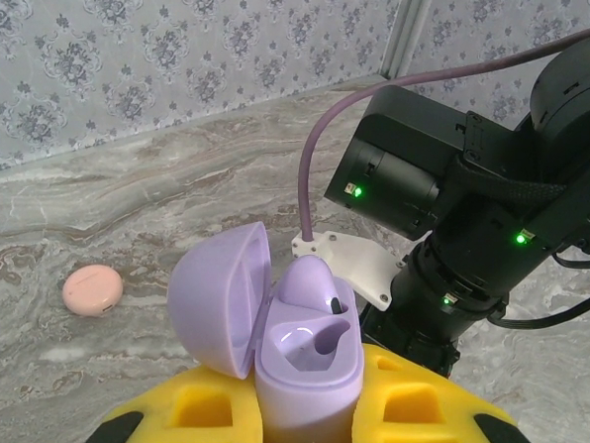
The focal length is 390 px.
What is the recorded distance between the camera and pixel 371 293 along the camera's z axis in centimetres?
25.6

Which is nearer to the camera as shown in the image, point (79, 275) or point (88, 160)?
point (79, 275)

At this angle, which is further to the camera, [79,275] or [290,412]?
[79,275]

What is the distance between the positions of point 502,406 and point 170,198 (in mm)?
404

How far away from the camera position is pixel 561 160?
0.153m

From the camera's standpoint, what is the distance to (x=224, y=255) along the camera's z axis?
75 mm

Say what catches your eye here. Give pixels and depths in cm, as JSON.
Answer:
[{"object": "charging case", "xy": [306, 356], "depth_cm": 7.7}]

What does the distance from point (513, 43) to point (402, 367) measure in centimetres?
74.1

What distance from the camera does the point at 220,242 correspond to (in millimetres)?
81

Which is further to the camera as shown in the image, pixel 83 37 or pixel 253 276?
pixel 83 37

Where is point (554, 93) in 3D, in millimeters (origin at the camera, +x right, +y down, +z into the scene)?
(112, -55, 164)

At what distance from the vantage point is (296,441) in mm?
67

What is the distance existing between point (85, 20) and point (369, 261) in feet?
1.376

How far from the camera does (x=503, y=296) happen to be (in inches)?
8.81

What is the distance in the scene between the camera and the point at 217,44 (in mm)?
559

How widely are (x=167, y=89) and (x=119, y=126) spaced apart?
0.085 m

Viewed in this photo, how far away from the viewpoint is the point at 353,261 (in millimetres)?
274

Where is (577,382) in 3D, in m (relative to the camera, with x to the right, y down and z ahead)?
(0.273, 0.155, 0.365)
